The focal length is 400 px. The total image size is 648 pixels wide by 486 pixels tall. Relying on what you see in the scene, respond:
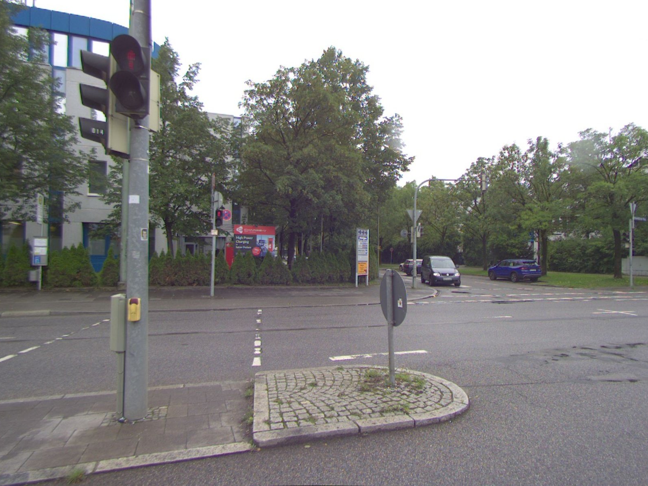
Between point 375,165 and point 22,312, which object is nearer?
point 22,312

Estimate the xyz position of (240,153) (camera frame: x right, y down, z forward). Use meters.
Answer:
(-3.43, -3.51, 16.32)

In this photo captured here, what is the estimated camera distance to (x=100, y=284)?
15893mm

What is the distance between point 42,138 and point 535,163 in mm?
34381

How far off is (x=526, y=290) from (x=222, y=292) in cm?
1417

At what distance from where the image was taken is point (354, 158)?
1814 cm

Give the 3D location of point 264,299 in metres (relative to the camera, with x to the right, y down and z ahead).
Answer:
(-2.08, 1.91, 13.85)

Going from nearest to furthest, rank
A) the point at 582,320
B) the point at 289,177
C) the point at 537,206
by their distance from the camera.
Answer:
the point at 582,320 → the point at 289,177 → the point at 537,206

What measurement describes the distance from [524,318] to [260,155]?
1157 centimetres

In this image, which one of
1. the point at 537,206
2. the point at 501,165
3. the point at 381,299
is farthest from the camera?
the point at 501,165

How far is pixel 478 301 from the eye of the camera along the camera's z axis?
13907 mm

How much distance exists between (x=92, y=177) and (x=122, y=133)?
1541cm

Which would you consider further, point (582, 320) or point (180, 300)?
point (180, 300)

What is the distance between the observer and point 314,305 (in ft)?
41.8

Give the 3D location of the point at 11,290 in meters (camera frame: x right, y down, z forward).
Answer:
(-11.26, 1.66, 14.27)

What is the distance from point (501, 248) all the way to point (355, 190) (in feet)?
128

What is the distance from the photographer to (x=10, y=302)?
11.9 meters

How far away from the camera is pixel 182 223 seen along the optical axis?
1771 cm

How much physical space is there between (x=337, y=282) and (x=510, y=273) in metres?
17.4

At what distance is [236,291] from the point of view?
15.7 m

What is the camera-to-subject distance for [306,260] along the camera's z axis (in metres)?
18.8

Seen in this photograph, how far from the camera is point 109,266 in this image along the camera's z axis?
16.0m

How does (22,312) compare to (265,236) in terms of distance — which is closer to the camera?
(22,312)
